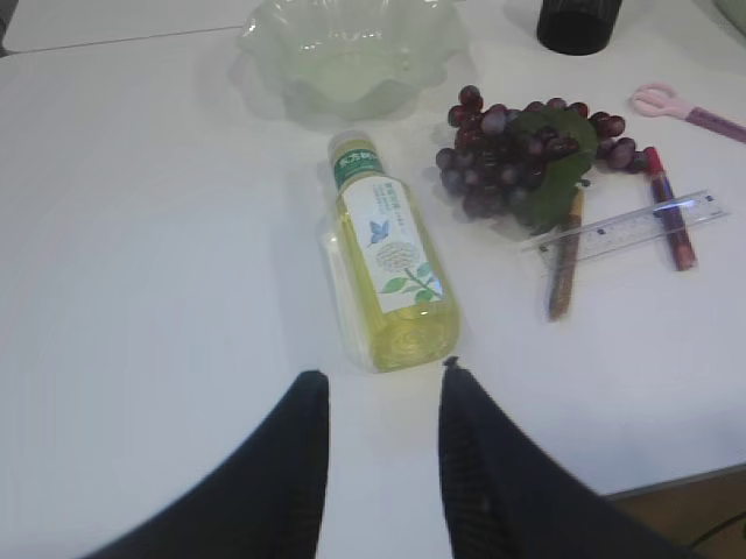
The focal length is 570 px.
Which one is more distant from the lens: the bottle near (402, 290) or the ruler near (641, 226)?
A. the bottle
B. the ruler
B
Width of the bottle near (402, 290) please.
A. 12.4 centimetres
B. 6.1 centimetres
B
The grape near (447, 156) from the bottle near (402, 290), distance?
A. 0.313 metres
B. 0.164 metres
B
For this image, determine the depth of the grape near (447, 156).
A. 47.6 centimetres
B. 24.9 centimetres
A
